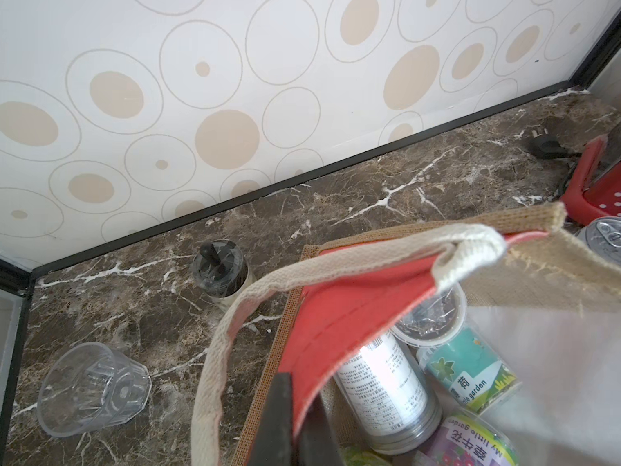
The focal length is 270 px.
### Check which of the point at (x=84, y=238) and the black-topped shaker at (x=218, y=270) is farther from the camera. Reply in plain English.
I think the point at (x=84, y=238).

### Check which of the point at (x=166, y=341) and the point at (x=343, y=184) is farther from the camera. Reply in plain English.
I think the point at (x=343, y=184).

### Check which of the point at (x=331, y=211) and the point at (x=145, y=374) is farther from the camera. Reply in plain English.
I think the point at (x=331, y=211).

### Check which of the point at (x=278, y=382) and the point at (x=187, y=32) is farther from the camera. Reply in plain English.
I think the point at (x=187, y=32).

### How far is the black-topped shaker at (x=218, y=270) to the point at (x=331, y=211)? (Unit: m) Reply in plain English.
It comes to 0.231 m.

